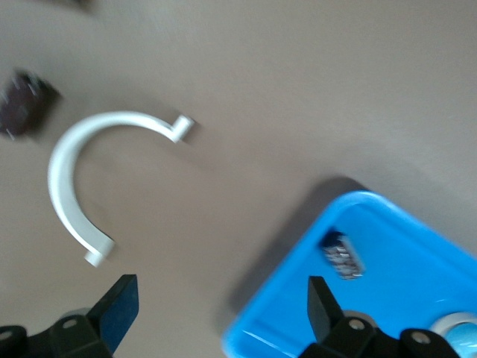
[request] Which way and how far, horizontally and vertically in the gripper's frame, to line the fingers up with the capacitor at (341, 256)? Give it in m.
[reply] You'd move 0.116 meters to the right and 0.027 meters down.
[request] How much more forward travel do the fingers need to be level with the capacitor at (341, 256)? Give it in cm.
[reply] The capacitor at (341, 256): 13.6 centimeters.
